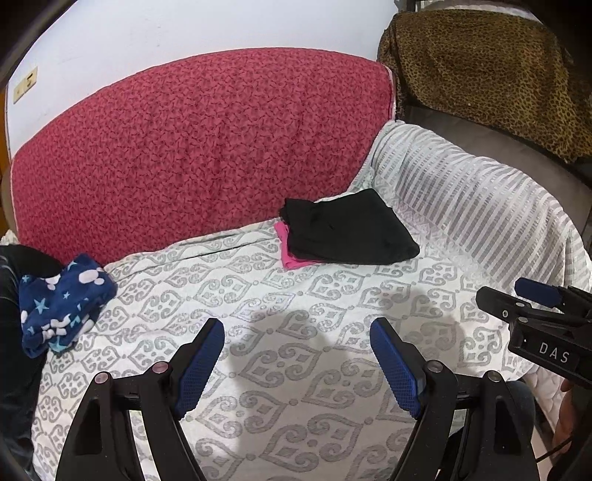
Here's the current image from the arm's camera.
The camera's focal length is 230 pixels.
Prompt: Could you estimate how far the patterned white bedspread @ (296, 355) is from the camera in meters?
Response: 0.295

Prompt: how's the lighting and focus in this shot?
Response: it's fairly evenly lit and mostly clear, with a soft shadow falling across the seat.

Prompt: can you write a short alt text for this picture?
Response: a black robot gripper in front of a sofa draped in patterned covers, with a few pieces of clothing lying on it.

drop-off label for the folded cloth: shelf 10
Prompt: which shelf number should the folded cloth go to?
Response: it should go to shelf 10.

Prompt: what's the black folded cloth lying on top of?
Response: a pink cloth on the white patterned cover

